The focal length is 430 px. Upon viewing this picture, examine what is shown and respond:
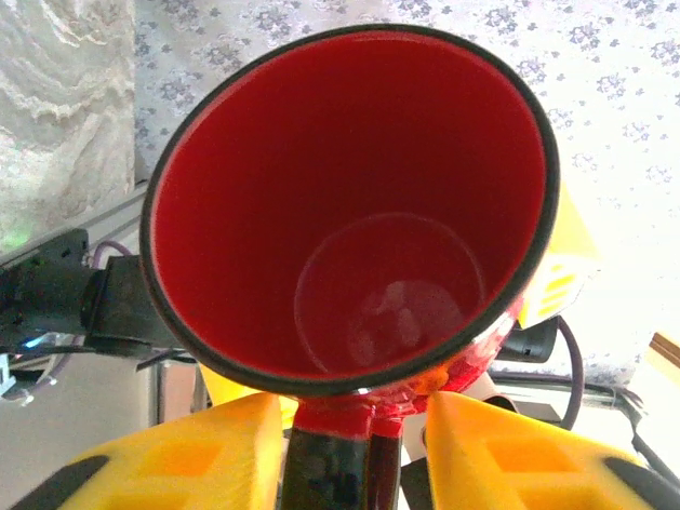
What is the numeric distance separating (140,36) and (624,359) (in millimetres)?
1008

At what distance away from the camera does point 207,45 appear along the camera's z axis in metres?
0.605

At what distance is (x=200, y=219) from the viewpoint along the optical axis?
0.109 m

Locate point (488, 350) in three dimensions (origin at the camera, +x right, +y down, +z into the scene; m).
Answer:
(0.028, 0.018, 0.081)

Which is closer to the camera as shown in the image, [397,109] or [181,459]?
[181,459]

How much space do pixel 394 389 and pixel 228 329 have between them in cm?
4.5

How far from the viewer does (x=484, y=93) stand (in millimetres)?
98

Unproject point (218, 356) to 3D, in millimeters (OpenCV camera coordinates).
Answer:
(-22, 18, 78)

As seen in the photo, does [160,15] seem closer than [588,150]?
Yes

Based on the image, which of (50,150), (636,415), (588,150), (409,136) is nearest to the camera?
(409,136)

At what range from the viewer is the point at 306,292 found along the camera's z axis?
14.0 centimetres

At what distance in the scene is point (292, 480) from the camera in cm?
8.1

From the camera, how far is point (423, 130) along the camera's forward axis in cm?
11.9

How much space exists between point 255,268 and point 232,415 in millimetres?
56

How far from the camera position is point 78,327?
370mm

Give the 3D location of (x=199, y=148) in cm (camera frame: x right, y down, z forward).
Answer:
(-3.4, -2.6, 10.4)

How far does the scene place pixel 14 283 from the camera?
0.358 meters

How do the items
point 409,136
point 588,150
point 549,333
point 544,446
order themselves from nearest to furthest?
point 544,446
point 409,136
point 549,333
point 588,150

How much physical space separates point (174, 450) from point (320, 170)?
9.0 cm

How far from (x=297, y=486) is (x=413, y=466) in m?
0.113

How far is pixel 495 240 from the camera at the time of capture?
117 millimetres

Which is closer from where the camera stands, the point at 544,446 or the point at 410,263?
the point at 544,446
